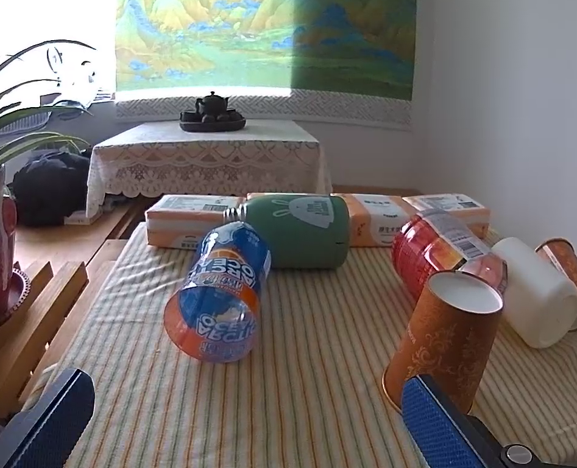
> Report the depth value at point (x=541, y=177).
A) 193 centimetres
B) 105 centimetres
B)
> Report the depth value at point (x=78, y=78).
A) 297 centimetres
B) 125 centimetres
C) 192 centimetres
C)
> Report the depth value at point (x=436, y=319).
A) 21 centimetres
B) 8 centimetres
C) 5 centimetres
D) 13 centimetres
A)
